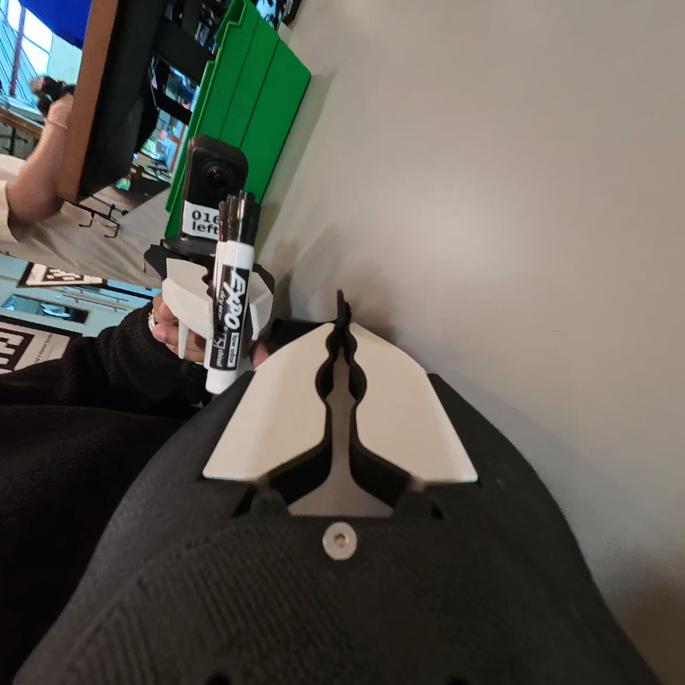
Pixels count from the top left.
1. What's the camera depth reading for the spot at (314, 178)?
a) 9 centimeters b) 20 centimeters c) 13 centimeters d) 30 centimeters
d
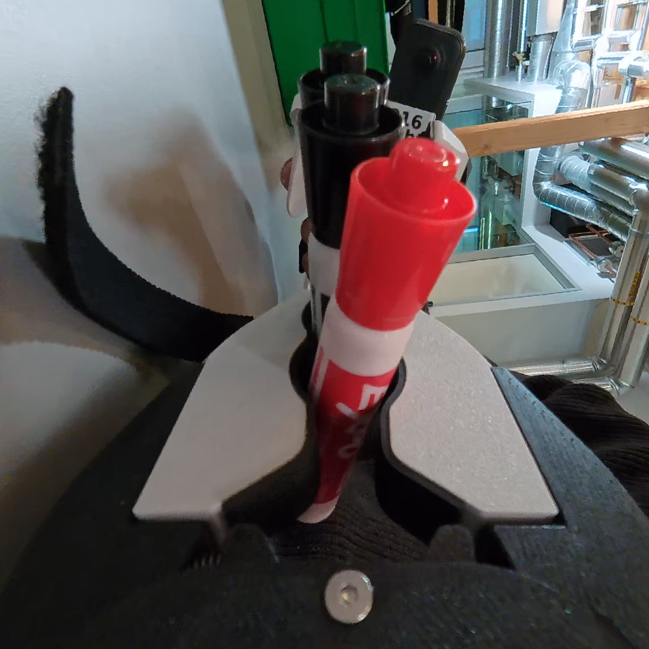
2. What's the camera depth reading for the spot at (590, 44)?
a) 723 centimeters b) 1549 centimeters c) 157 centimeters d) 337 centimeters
d
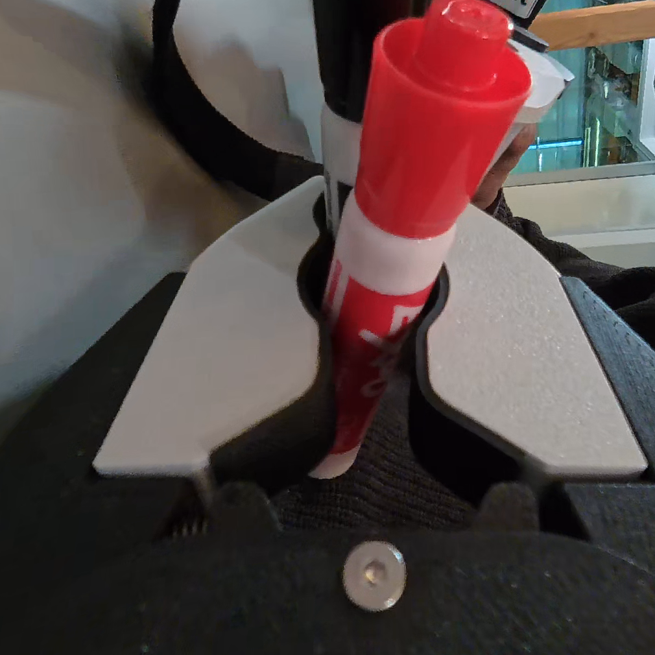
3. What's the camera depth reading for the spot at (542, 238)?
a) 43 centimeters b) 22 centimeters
a
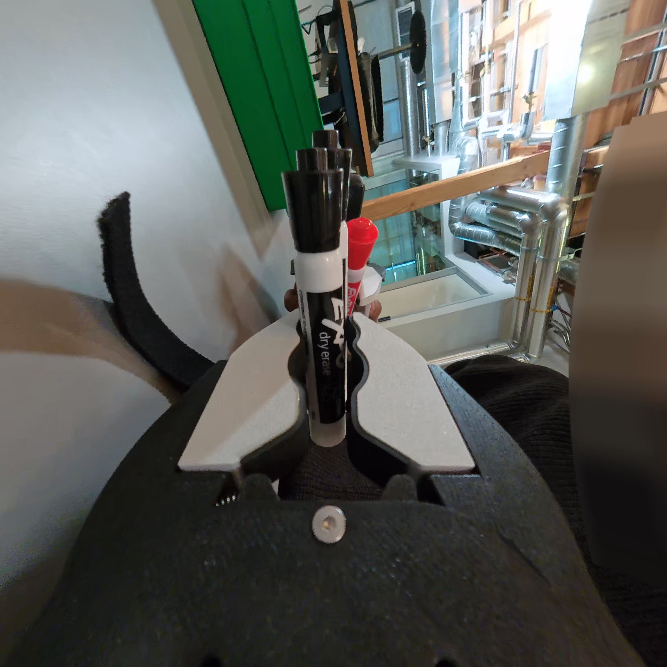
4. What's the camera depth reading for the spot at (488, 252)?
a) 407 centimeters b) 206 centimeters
a
